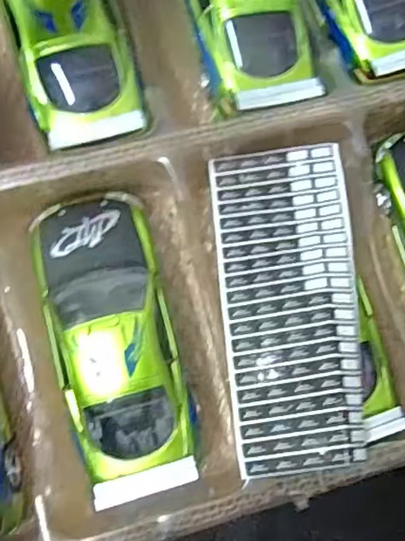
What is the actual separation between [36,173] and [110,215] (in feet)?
0.112

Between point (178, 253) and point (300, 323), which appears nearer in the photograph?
point (300, 323)

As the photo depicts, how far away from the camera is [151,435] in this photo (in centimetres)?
25.5

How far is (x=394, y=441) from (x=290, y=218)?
0.347 ft

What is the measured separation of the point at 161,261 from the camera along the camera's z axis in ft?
0.934

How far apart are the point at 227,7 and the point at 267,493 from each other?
0.208m

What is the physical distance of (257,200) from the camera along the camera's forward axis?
0.260 m

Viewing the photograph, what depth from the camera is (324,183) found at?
256mm

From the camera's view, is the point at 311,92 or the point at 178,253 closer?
the point at 311,92

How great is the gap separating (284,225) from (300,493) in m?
0.112

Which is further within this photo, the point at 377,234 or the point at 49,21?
the point at 377,234

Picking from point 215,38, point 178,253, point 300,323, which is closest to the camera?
point 300,323

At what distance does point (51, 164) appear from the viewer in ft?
0.816

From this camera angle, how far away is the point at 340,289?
0.238m

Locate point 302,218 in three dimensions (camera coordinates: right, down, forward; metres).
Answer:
(0.045, -0.023, 0.254)

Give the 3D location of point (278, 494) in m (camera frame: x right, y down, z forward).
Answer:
(0.031, 0.090, 0.228)

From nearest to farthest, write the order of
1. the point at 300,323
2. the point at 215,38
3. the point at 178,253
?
the point at 300,323 → the point at 215,38 → the point at 178,253

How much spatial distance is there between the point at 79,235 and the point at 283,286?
9.0 centimetres

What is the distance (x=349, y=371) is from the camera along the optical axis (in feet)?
0.735

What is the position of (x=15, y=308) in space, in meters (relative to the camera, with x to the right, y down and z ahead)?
(-0.087, 0.018, 0.289)

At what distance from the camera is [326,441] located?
0.216 m

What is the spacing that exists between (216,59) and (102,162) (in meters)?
0.071

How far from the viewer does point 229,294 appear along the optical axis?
247mm
